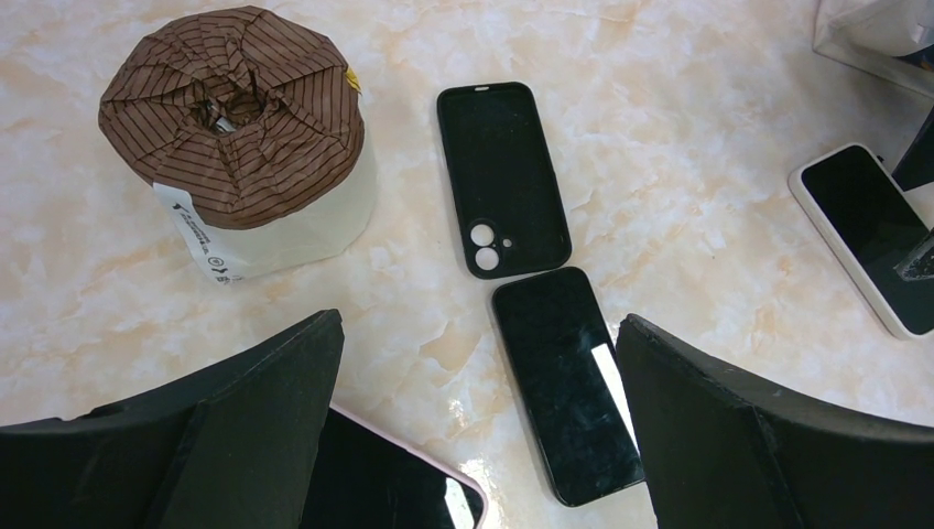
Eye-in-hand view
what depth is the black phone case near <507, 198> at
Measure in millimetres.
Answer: 350 millimetres
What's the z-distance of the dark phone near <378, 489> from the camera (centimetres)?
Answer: 28.4 centimetres
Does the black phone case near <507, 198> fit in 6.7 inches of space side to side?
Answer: Yes
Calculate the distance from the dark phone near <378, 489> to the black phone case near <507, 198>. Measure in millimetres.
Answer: 211 millimetres
